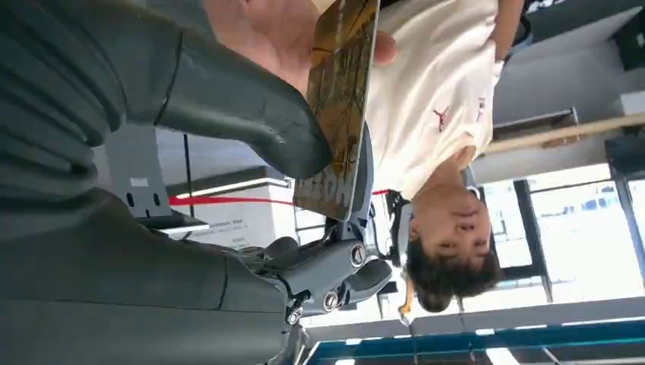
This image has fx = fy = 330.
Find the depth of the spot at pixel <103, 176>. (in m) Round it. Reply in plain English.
The distance from the camera to the spot at pixel <103, 176> comes out to 1.0 m.
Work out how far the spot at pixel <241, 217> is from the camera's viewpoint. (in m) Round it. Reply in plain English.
The distance from the camera to the spot at pixel <241, 217> is 4.3 m.
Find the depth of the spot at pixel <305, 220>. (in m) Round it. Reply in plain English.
The camera is separated from the spot at pixel <305, 220> by 5.0 m.
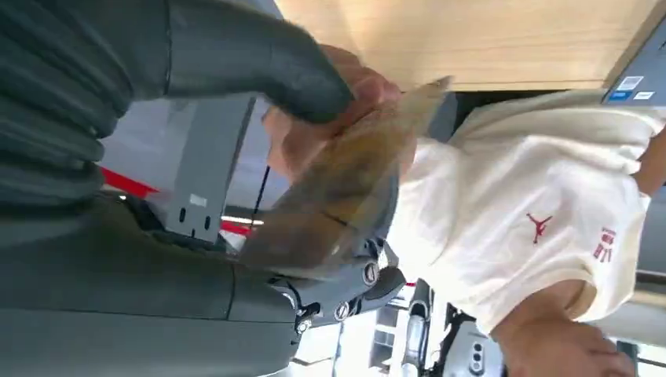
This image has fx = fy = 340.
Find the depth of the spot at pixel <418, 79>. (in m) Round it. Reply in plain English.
The distance from the camera to the spot at pixel <418, 79> comes out to 0.5 m.
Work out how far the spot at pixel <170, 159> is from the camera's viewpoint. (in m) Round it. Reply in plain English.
The distance from the camera to the spot at pixel <170, 159> is 1.2 m.
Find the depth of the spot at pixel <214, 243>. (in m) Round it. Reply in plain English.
The camera is separated from the spot at pixel <214, 243> by 1.2 m.
